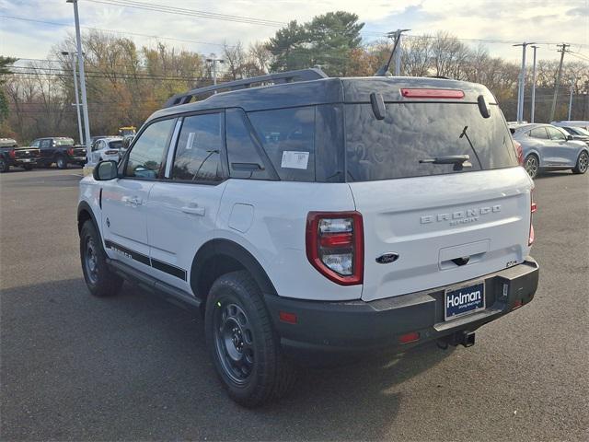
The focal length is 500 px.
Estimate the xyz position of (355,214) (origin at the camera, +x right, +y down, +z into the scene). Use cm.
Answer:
(31, -3, 251)

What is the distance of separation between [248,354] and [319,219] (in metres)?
1.11

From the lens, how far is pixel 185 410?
3.11m

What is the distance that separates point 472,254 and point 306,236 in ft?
3.57

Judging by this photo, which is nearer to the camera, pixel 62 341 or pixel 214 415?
pixel 214 415

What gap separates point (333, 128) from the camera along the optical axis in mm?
2652

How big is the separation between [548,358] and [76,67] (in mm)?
60989

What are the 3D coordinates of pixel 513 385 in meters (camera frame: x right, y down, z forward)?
(1.45, 1.09, 3.28)

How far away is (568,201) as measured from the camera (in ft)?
35.9

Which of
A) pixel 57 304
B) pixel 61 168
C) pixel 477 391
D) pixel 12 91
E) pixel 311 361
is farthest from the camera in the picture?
pixel 12 91

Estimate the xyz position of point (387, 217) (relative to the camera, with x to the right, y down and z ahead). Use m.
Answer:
(0.49, -0.02, 2.60)

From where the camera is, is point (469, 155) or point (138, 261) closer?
point (469, 155)

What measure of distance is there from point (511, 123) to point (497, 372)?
14.6 m

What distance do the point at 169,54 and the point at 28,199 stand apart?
172 feet

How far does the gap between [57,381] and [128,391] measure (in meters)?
0.59

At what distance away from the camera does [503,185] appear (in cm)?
314

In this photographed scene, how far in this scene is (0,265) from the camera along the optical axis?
6910mm

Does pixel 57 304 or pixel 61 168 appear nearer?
pixel 57 304

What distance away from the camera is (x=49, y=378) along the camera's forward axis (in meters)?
3.57

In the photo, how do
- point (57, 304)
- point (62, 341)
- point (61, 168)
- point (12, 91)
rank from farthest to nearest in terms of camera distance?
point (12, 91) → point (61, 168) → point (57, 304) → point (62, 341)

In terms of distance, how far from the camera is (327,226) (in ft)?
8.27

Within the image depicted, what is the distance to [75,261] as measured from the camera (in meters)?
6.94

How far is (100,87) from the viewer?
193ft
